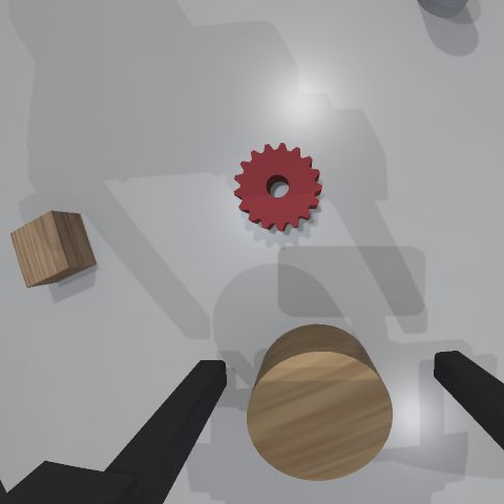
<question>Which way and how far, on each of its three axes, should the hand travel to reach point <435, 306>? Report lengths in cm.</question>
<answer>Right 4.9 centimetres, up 2.2 centimetres, forward 2.3 centimetres.</answer>
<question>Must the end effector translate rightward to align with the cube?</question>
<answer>Nope.</answer>
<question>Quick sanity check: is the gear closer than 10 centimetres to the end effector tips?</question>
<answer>Yep.</answer>
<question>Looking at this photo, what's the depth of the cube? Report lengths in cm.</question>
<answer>About 15.6 centimetres.</answer>
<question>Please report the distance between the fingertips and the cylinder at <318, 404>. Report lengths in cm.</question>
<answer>About 2.3 centimetres.</answer>
